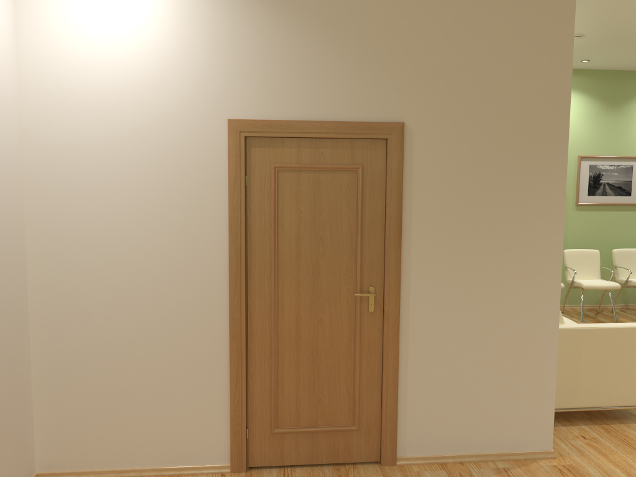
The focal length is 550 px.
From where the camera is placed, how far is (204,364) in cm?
328

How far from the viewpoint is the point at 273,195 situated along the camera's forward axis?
3.23m

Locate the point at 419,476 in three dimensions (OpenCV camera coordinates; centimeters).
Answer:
(61, 144, 333)

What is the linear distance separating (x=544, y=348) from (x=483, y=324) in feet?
1.44

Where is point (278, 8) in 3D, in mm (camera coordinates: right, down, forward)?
(-224, -1305, 3124)

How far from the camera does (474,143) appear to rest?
10.9 feet

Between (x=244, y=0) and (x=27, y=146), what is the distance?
1.46 meters

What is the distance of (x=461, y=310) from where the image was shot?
341 centimetres

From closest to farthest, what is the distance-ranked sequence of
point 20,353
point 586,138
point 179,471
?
point 20,353
point 179,471
point 586,138

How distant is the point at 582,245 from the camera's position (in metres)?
7.81

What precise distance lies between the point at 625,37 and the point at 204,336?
18.2 feet

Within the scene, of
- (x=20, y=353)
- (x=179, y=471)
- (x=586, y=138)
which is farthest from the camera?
(x=586, y=138)

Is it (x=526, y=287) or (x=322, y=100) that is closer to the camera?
(x=322, y=100)

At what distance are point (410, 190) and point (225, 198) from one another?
1.10 m

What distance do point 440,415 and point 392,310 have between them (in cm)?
75

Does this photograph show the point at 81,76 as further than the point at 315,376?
No

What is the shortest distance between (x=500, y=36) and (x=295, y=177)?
1.47m

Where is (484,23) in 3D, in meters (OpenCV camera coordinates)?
(0.98, -1.27, 3.25)

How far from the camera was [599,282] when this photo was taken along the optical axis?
7167 millimetres

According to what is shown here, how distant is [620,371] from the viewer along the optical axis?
4.03 m

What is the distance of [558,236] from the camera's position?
11.3 ft

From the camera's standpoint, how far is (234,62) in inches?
123

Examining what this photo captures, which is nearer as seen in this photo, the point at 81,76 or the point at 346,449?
the point at 81,76
